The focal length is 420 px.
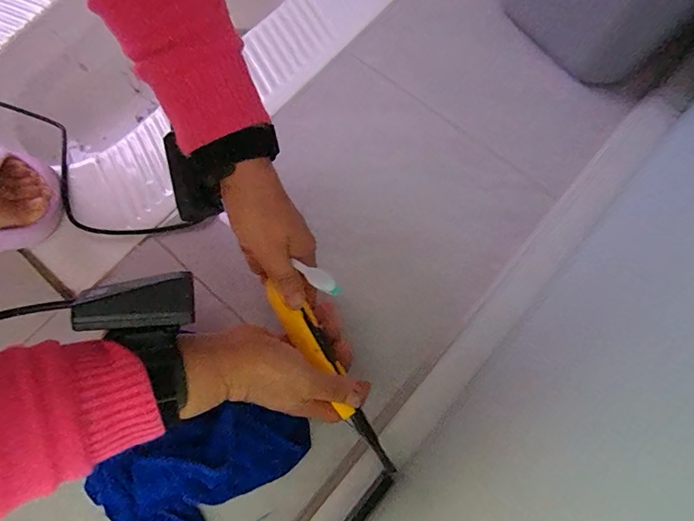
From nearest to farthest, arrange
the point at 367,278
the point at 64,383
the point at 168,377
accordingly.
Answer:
the point at 64,383
the point at 168,377
the point at 367,278

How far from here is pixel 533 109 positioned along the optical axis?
45.5cm

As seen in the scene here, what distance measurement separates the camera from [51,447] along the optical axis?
21.6 cm

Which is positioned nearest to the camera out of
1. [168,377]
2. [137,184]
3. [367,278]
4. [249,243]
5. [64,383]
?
[64,383]

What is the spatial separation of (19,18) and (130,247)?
1.135 feet

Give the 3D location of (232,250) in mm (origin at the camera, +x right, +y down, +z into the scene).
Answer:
(-116, -10, 427)

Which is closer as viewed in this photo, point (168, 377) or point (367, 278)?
point (168, 377)

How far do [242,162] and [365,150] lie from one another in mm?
182

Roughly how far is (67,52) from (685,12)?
2.309 ft

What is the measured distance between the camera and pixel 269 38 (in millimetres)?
502

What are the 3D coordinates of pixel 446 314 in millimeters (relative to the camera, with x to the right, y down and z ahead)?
(95, 52, 400)

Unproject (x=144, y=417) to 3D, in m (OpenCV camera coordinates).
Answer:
(-0.119, 0.092, 0.246)

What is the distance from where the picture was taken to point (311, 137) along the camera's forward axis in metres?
0.450

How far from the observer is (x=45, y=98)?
0.582 metres

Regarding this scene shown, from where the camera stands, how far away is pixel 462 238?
420 mm

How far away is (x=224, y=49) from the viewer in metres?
0.294

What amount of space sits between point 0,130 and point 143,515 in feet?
1.517

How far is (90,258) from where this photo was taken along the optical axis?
1.427ft

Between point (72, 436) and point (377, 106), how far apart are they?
0.397 m

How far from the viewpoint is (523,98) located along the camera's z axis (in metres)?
0.462

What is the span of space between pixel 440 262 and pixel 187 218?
23.7cm

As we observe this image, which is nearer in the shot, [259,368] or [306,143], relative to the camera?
[259,368]

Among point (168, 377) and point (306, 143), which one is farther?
point (306, 143)
